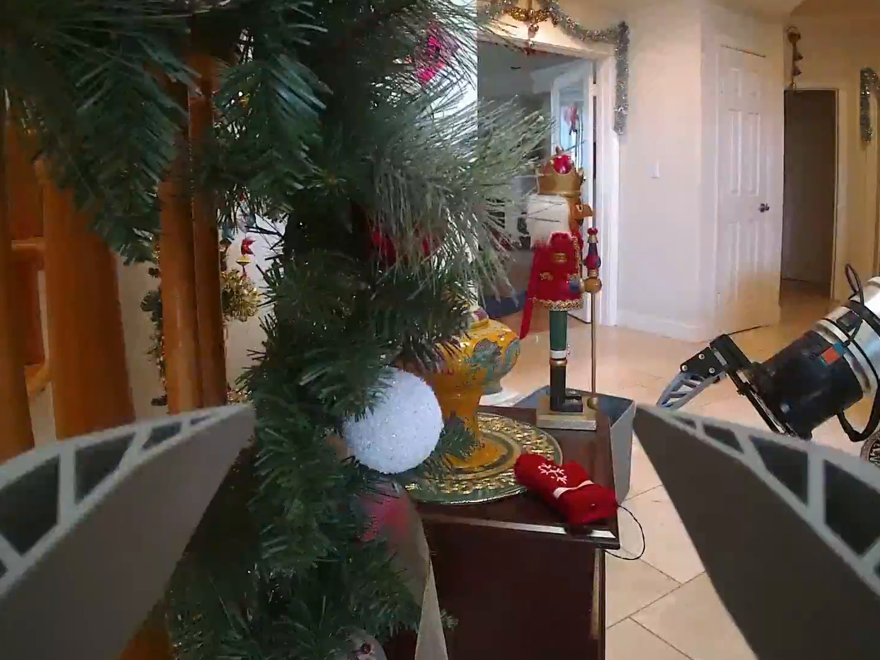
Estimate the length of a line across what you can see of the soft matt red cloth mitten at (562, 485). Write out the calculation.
Real span ≈ 11.2 cm
Edge pixels: (522, 454), (607, 520)
Span in the image = sqrt((607 - 522)^2 + (520 - 454)^2) = 108 px
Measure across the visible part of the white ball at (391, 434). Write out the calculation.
Real span ≈ 6.7 cm
Edge pixels: (366, 466), (429, 387)
Span in the image = sqrt((429 - 366)^2 + (466 - 387)^2) = 101 px
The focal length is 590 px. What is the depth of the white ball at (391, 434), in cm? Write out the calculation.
Depth = focal length * real span / span in the image = 590 * 6.7 / 101 = 39.1 cm
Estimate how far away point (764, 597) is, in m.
0.07
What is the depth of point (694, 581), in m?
1.43
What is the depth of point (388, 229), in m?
0.33
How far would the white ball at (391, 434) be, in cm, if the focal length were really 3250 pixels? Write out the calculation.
Depth = focal length * real span / span in the image = 3250 * 6.7 / 101 = 215.6 cm
